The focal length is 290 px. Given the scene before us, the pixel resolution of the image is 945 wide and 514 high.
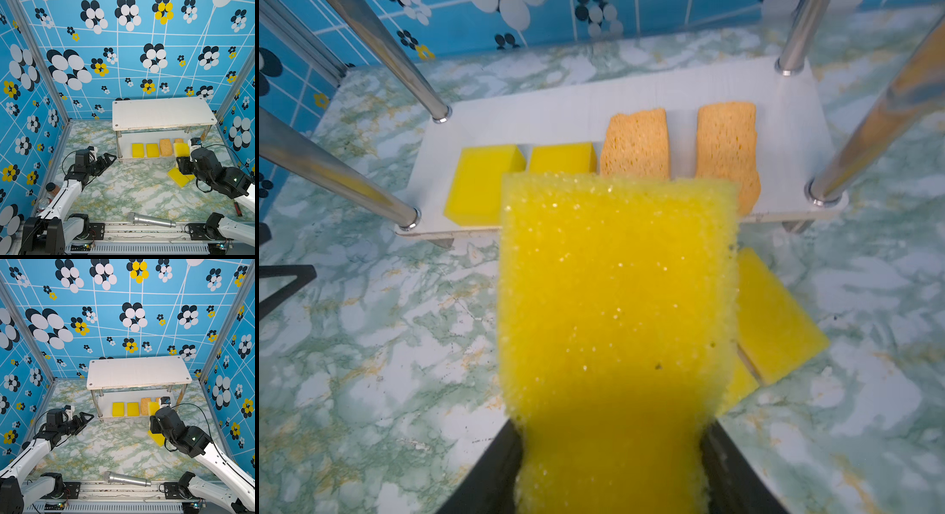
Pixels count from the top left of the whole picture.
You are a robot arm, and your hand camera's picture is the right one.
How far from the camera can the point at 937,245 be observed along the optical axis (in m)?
0.290

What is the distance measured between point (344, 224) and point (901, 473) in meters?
0.746

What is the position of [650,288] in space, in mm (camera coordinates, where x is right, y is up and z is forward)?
(13, -8, 76)

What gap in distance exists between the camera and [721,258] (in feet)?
0.249

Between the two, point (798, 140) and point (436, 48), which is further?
point (436, 48)

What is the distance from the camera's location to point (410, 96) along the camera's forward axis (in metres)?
0.559

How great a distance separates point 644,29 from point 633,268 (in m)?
0.590

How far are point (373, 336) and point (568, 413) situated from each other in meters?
0.436

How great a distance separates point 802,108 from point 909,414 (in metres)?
0.293

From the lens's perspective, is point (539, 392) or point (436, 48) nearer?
point (539, 392)

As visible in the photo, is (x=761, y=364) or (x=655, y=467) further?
(x=761, y=364)

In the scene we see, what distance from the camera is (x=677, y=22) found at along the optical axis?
0.493 metres

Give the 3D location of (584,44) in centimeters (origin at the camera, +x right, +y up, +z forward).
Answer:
(-3.1, 35.8, 50.7)

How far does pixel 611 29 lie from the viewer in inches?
20.44

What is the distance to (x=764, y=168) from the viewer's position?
0.288 metres

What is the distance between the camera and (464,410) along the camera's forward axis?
0.335 m

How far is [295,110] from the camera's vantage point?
621mm

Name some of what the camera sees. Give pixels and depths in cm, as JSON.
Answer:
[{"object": "shelf", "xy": [551, 111], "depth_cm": 37.6}]
